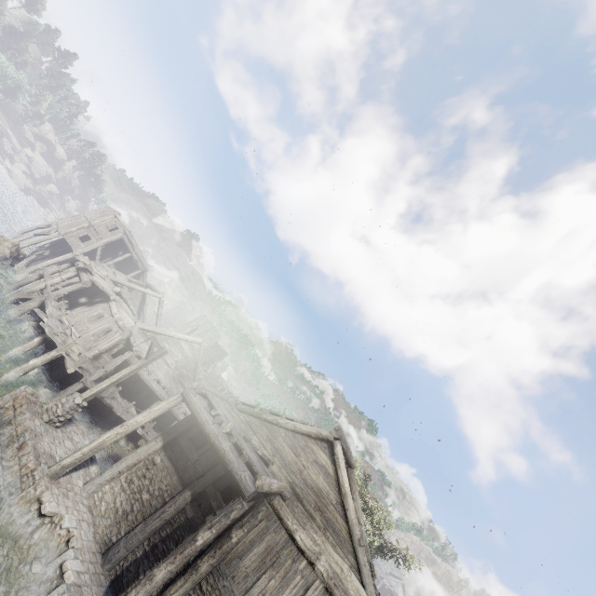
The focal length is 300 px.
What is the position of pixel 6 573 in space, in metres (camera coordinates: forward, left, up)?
(7.74, 7.58, -7.15)

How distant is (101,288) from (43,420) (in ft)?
37.9

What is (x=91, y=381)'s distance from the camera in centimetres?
1602

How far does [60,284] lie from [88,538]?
22448 mm

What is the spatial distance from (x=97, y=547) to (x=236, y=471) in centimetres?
536

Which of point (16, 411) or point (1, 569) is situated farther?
point (16, 411)

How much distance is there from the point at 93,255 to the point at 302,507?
35.3 metres

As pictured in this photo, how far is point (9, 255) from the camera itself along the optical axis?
2395 cm

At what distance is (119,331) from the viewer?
18.8m

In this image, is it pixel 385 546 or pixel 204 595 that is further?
pixel 385 546

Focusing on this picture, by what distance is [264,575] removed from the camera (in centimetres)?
927

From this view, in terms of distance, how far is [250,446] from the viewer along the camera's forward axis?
451 inches

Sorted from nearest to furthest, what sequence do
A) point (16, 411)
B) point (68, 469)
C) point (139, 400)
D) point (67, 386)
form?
point (68, 469) → point (16, 411) → point (67, 386) → point (139, 400)

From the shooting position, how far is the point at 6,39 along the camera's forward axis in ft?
247

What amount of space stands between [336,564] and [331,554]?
0.28 meters

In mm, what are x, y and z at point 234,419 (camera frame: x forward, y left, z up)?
(11898, 2547, -4852)

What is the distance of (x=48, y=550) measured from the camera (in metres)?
8.91

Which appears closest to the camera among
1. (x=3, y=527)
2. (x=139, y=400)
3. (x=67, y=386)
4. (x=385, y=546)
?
(x=3, y=527)

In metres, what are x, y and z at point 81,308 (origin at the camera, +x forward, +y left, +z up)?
(21.73, 15.79, -0.78)

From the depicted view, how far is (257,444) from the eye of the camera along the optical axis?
12031 millimetres

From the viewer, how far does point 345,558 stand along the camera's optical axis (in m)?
9.54

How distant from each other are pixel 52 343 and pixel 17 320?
9.16ft

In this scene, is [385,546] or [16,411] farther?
[385,546]
